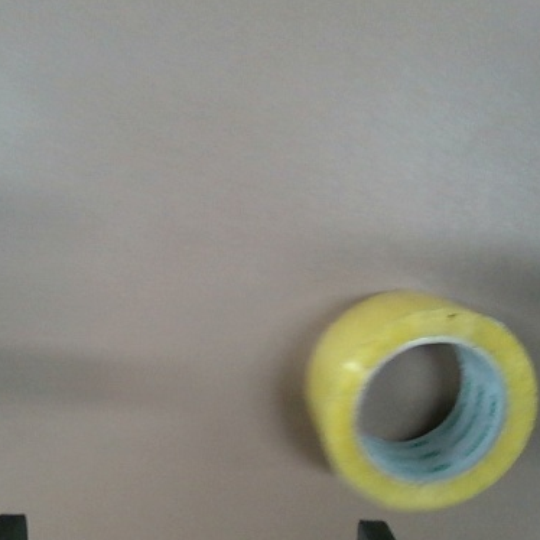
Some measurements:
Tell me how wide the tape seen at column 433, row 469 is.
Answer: approx. 11.7 cm
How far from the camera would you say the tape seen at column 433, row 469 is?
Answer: approx. 29.1 cm
